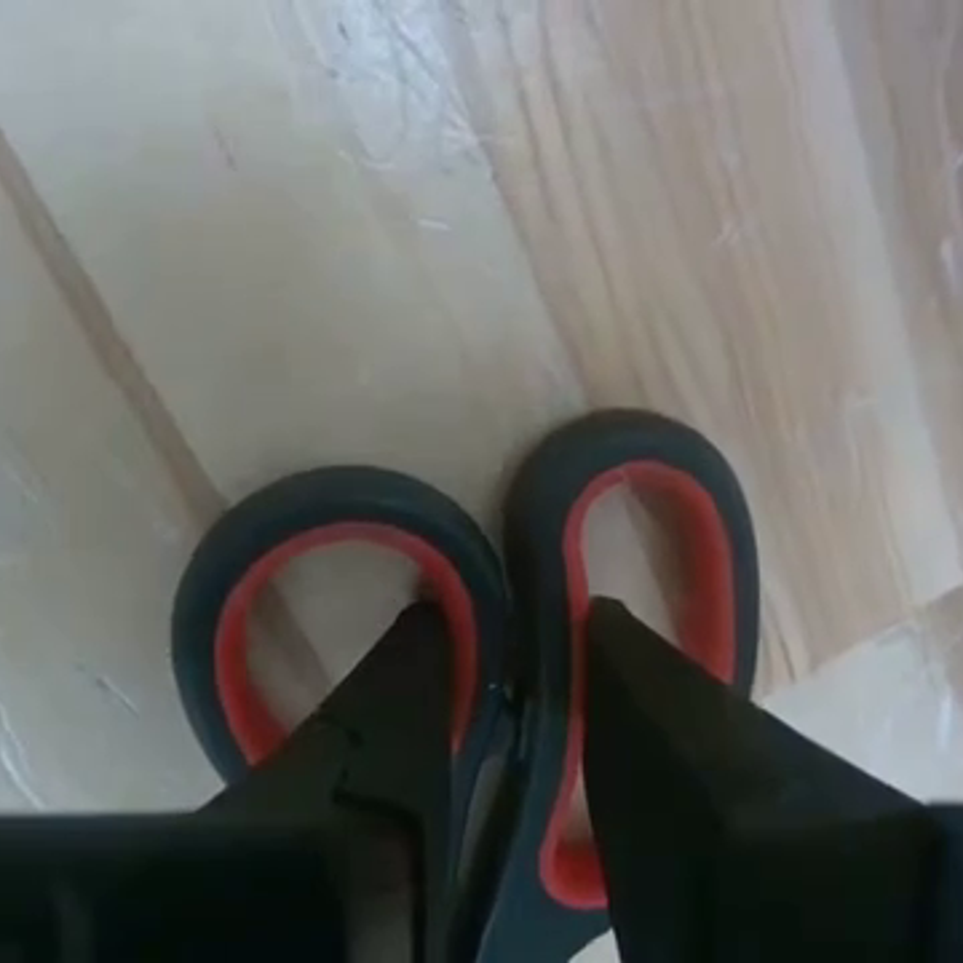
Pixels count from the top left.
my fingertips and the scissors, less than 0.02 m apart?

No.

